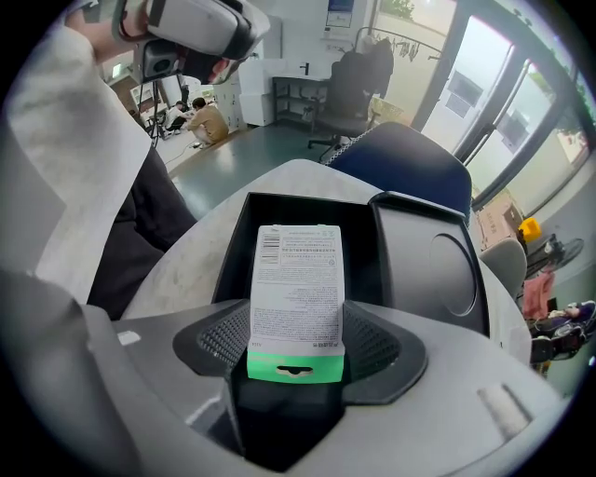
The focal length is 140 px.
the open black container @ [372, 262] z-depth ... 10.6 centimeters
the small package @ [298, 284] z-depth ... 9.9 centimeters
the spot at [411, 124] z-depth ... 125.4 centimeters
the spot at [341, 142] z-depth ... 144.2 centimeters
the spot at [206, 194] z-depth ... 118.1 centimeters
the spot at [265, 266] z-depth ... 10.4 centimeters
